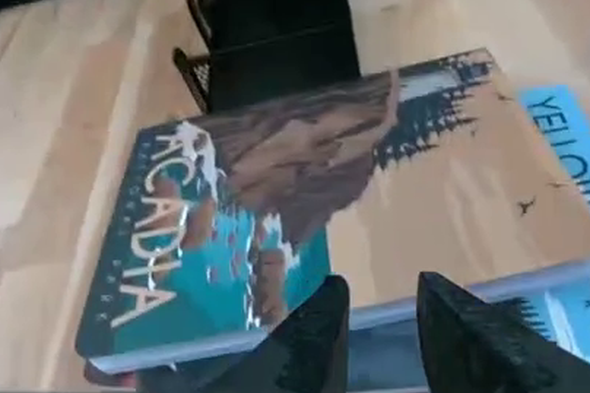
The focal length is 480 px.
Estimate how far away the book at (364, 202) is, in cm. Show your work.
Physical size: about 21.1 cm
Opposite edges: (99, 263), (556, 158)
Size in the image = sqrt((556 - 99)^2 + (263 - 158)^2) = 469 px
Depth = focal length * physical size / size in the image = 480 * 21.1 / 469 = 21.6 cm
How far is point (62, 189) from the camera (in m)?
0.30
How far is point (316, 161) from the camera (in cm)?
23.4
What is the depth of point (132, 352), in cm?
18.7
